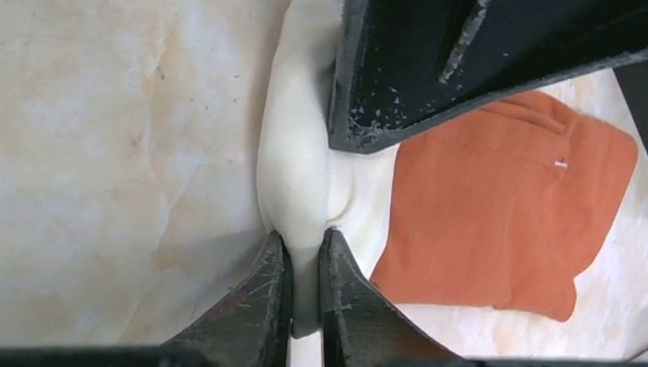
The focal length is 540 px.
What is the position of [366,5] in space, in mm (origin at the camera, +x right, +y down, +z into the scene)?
(7, -31, 94)

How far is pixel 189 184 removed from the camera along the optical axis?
5.17 inches

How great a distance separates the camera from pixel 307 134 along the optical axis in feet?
0.451

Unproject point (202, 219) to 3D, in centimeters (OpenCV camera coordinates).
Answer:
(-3.0, 0.9, 13.6)

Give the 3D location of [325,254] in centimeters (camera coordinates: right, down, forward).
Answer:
(0.0, 1.6, 12.5)

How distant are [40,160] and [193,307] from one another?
2.10 inches

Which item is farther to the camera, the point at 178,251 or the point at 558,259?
the point at 558,259

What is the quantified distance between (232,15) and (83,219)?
58 mm

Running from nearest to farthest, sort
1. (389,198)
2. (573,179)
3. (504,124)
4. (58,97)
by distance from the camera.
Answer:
1. (58,97)
2. (389,198)
3. (504,124)
4. (573,179)

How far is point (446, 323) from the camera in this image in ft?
0.738

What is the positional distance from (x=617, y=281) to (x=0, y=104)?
0.381 metres

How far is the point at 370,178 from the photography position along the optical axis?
0.156m

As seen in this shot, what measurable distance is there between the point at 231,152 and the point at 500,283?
0.477 feet

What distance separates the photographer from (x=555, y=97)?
0.251m

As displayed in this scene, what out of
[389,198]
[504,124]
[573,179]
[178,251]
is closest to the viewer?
[178,251]

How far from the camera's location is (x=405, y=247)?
0.604ft

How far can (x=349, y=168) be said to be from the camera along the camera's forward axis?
0.150m

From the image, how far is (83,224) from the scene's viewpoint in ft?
0.380

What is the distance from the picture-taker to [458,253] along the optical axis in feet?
0.674

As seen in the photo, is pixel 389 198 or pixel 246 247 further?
pixel 389 198

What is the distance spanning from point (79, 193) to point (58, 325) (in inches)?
1.14

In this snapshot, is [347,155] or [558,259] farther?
[558,259]

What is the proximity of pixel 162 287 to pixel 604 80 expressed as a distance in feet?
0.849
